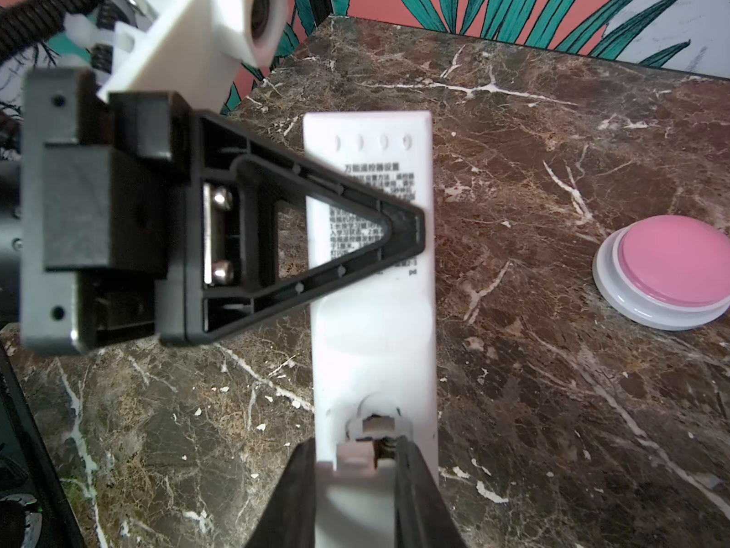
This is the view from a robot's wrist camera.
**Question:** What's the additional depth of point (554,81) compared with point (472,367)?
**Answer:** 5.2 in

**Question:** Depth estimate for point (464,166), please.
**Answer:** 14.1 in

**Question:** Guess how far point (709,121) is from the lens.
**Answer:** 12.7 in

**Question:** Camera distance of point (89,221)?
**Answer:** 3.2 in

**Question:** In terms of distance from the camera, does point (317,39) exceed point (256,428)? Return a boolean.
**Answer:** true

